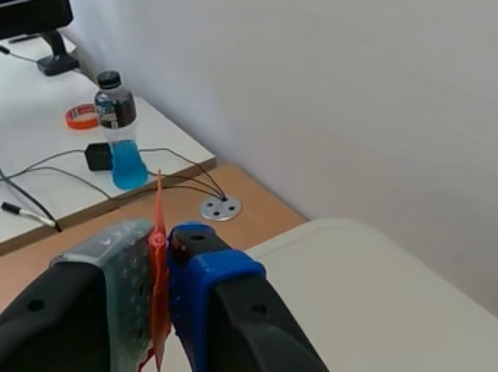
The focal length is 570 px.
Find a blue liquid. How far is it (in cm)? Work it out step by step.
Position in the image: (129, 172)
Edges: (128, 140), (130, 189)
Size in the image = √((130 - 128)² + (189 - 140)²) = 49 px
True size ≈ 9.5 cm
Depth = focal length · true size / size in the image = 570 · 9.5 / 49 = 110.5 cm
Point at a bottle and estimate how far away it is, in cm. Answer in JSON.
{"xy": [116, 107], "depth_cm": 98.3}
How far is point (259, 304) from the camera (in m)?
0.094
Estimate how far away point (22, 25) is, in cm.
131.5
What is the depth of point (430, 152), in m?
0.680
